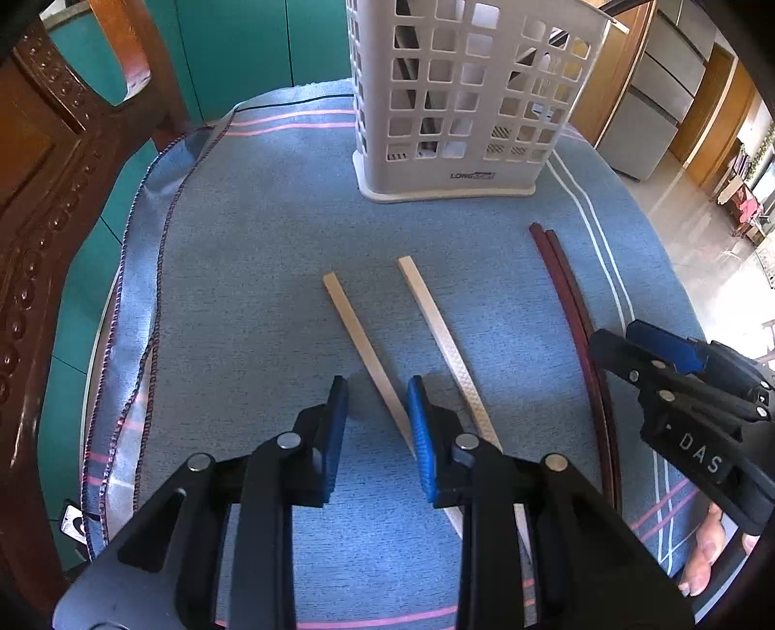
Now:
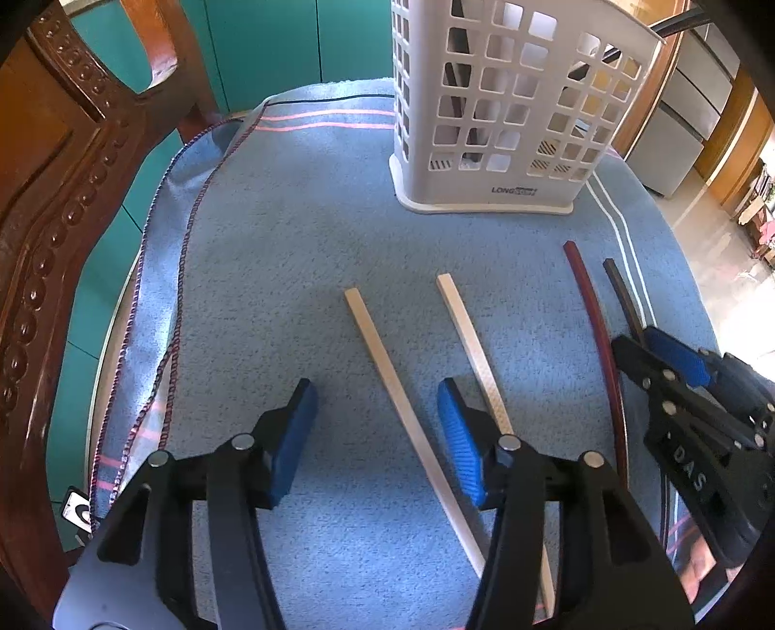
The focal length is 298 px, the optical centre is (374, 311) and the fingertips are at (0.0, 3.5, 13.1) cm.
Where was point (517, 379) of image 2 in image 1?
[483, 352]
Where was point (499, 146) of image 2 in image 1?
[453, 133]
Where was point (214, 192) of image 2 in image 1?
[187, 196]
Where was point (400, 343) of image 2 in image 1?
[367, 323]
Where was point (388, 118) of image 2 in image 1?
[350, 116]
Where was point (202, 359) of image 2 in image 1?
[180, 350]
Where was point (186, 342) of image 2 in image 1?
[165, 335]
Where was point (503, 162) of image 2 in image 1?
[458, 149]
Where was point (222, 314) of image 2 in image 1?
[197, 307]
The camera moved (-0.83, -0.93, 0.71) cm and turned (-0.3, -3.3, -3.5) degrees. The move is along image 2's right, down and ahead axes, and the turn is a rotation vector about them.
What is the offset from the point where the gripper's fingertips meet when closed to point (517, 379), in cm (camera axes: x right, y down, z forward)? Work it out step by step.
In image 1: (483, 352)
Lens distortion: too large to triangulate
Depth by eye ≈ 12.4 cm
Right of the camera ≈ 6.6 cm
Down from the camera ≈ 3.1 cm
From the fingertips = (right, down, depth) - fingertips = (6.6, 3.1, 12.4) - (0.0, 3.5, 13.1) = (6.6, -0.4, -0.7) cm
If I closed now, would that point be between the fingertips? no
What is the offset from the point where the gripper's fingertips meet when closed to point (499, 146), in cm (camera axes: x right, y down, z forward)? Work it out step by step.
In image 1: (453, 133)
Lens distortion: too large to triangulate
Depth by eye ≈ 13.2 cm
Right of the camera ≈ 6.7 cm
Down from the camera ≈ -8.9 cm
From the fingertips = (right, down, depth) - fingertips = (6.7, -8.9, 13.2) - (0.0, 3.5, 13.1) = (6.7, -12.4, 0.1) cm
If I closed now, would that point be between the fingertips? no
